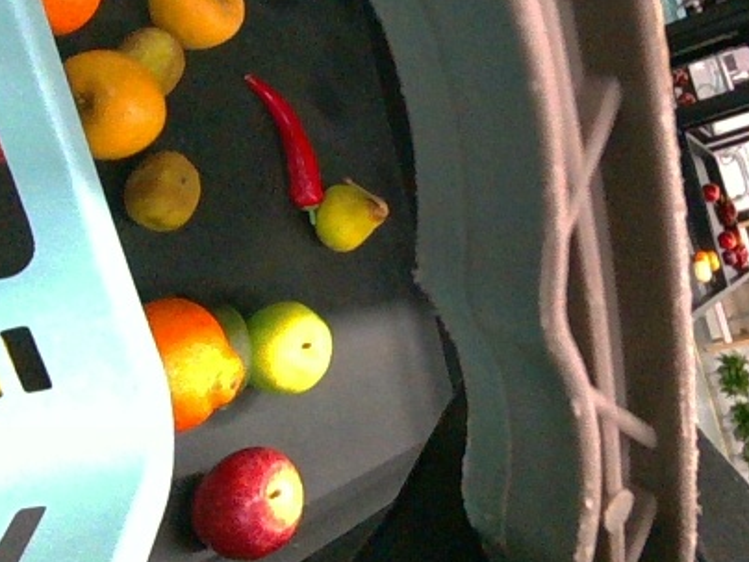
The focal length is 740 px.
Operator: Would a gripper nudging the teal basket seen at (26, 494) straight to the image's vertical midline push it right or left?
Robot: right
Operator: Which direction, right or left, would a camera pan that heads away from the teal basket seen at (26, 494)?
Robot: right
